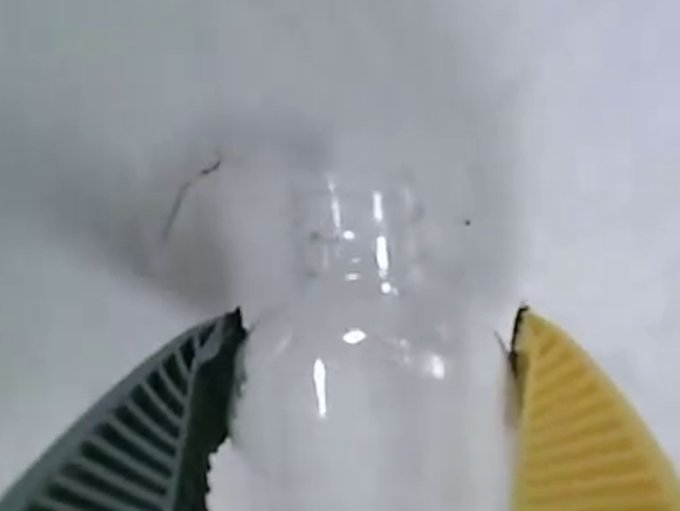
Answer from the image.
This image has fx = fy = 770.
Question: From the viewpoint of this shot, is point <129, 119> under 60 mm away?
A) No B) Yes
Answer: A)

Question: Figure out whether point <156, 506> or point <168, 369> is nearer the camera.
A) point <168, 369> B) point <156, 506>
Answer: B)

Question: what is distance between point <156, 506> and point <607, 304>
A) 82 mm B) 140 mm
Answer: A)

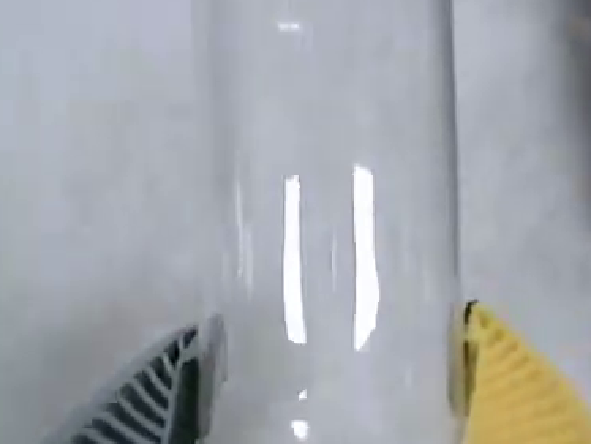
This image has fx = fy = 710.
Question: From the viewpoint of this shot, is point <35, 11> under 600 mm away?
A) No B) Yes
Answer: B)

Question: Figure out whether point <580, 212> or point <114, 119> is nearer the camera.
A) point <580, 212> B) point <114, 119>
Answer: A)

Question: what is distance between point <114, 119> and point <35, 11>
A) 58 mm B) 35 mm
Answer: A)

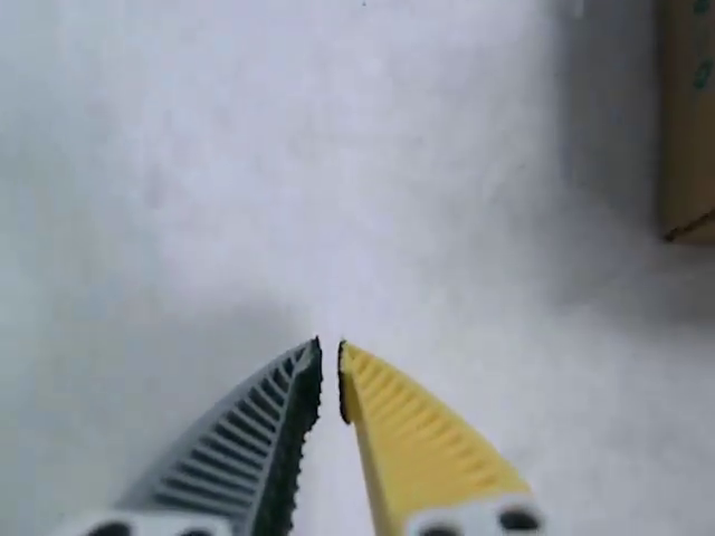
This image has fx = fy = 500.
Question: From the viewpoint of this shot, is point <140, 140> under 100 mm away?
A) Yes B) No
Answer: B)

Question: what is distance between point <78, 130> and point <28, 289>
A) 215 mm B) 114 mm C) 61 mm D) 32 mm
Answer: C)

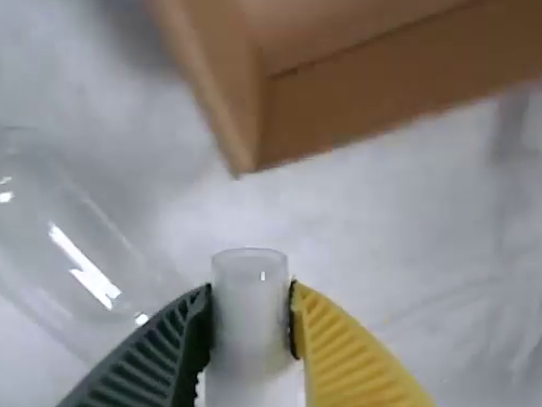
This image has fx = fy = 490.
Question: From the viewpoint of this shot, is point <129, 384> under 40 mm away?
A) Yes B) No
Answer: B)

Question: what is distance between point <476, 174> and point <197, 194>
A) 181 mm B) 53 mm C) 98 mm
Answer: C)

